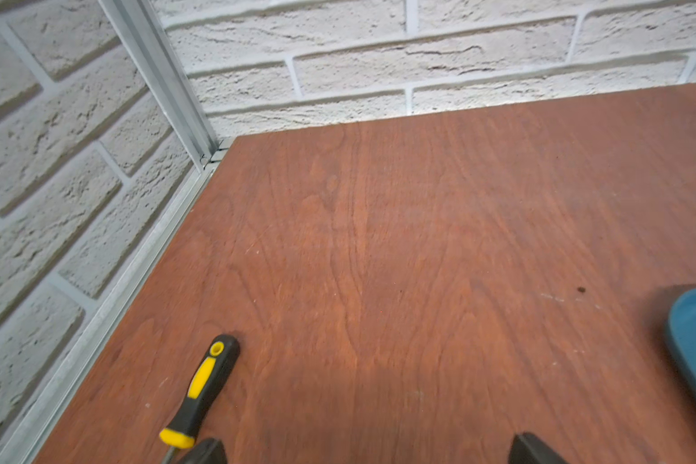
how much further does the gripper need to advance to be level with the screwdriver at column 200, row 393 The axial distance from the jaws to the screwdriver at column 200, row 393 is 2.4 in.
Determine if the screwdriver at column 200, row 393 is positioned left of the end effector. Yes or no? Yes
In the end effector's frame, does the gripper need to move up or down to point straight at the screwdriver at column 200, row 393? For pointing at the screwdriver at column 200, row 393, the required vertical shift in the tool frame is down.
